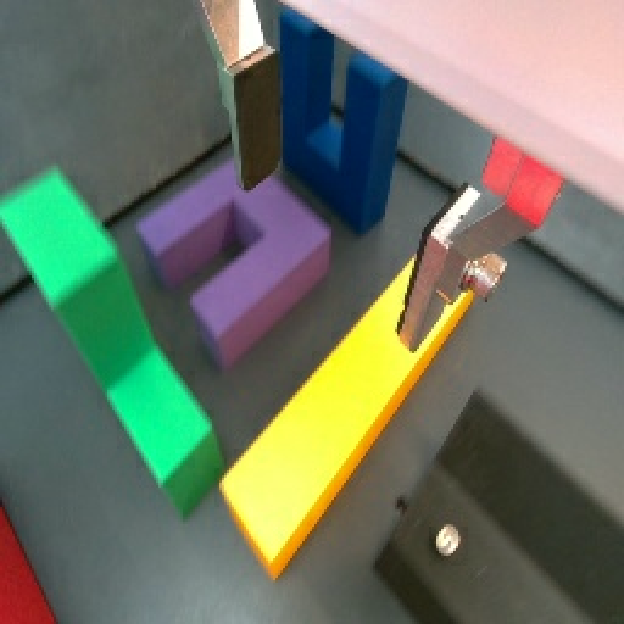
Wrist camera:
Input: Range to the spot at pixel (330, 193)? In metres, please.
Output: around 0.32 metres
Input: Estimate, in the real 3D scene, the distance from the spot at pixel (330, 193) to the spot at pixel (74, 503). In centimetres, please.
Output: around 24 centimetres
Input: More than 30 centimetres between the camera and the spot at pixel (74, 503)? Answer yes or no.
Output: no
